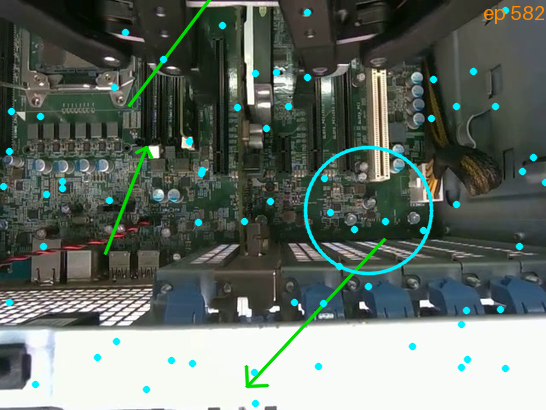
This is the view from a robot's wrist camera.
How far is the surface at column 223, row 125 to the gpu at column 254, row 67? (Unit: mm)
76

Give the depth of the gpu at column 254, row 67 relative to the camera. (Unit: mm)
147

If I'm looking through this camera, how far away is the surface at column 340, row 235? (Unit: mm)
220

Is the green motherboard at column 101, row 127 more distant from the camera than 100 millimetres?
Yes

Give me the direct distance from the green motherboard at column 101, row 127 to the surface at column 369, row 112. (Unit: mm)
173

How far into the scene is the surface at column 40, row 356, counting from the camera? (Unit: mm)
70

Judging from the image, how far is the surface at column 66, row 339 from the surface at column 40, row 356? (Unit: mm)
7

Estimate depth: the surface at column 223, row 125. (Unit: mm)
219

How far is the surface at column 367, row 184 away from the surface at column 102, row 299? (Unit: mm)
167

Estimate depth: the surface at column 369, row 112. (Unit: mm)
216

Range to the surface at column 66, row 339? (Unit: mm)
69

